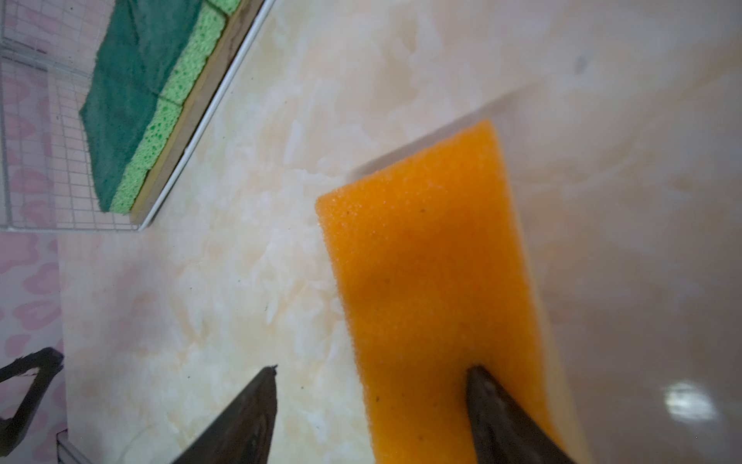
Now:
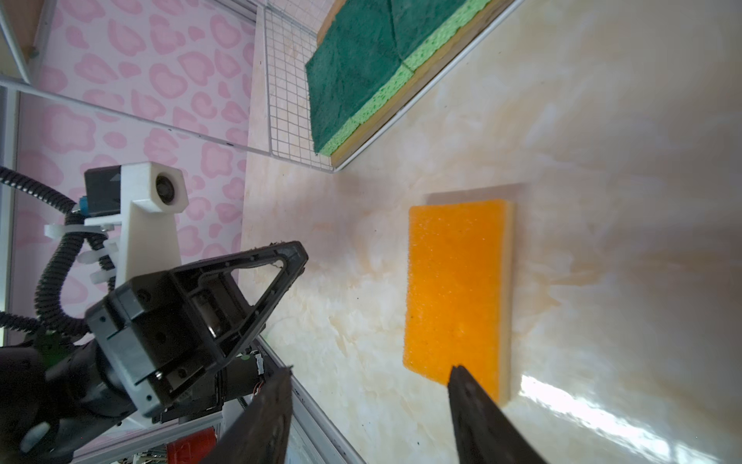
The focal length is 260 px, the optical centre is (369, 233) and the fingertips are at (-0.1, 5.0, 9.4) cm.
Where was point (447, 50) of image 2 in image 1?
[204, 81]
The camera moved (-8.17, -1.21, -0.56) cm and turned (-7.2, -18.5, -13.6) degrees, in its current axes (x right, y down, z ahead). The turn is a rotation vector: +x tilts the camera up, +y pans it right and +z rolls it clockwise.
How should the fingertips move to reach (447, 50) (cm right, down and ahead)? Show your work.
Match in image 1: (204, 81)
Lens distortion: small
Corrected for the turn = (204, 81) rotated by (7.2, 18.5, 13.6) degrees = (336, 31)
Disparity in x = 336 − 447 = -111 px
Pixels from centre = 336 − 369 = -33 px
Depth = (focal length × move right − pixels from centre × move ahead) ÷ disparity = (260 × (-8.17) − (-33) × (-0.56)) ÷ (-111) = (-2124.2 − 18.48) ÷ (-111) = -2142.68 ÷ (-111) = 19.3 cm
Right of the camera ≈ 5.8 cm
Down from the camera ≈ -12.7 cm
Offset = (right, down, depth) − fingertips = (5.8, -12.7, 19.3) − (-0.1, 5.0, 9.4) = (5.9, -17.7, 9.9) cm
Between the fingers? no
